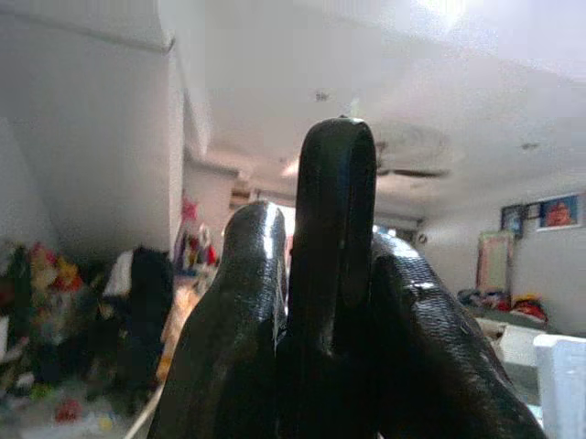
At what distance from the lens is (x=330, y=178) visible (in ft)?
0.248

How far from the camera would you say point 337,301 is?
0.068 meters

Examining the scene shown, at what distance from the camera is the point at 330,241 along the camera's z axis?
0.070 metres

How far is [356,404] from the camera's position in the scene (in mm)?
68

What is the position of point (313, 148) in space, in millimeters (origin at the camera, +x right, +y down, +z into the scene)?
(4, -15, 80)

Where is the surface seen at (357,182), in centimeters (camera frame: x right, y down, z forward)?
(1.2, -0.7, 7.5)

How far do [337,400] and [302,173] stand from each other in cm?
4.6

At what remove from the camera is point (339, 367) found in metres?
0.068

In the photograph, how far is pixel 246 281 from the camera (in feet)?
0.219

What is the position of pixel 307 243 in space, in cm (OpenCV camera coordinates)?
(0.2, 0.5, 7.1)

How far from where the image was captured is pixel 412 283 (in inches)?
2.74

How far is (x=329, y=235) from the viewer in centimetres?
7.1

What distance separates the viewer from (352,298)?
0.226 feet
